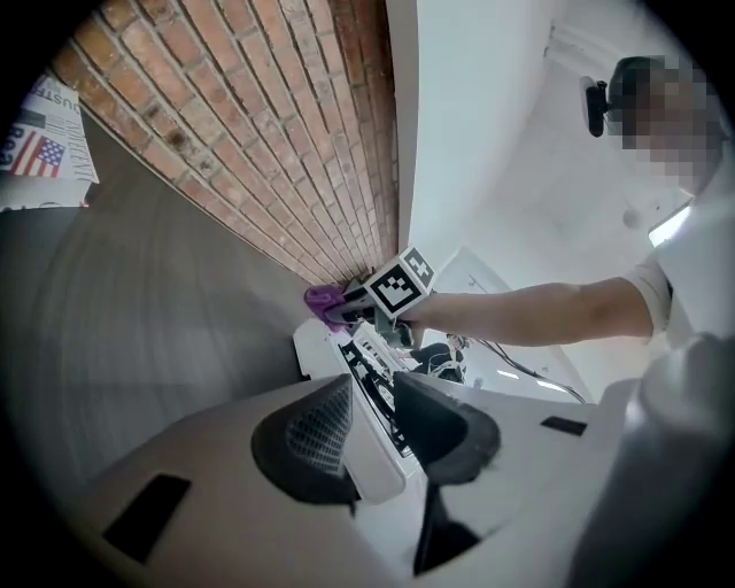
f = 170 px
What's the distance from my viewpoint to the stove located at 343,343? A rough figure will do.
about 32 centimetres

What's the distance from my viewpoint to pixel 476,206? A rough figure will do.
about 174 centimetres

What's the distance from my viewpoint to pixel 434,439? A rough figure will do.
about 6 centimetres

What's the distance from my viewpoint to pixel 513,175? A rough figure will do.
about 146 centimetres

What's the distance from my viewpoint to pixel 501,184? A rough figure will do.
about 168 centimetres

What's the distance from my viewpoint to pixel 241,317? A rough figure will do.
about 25 centimetres

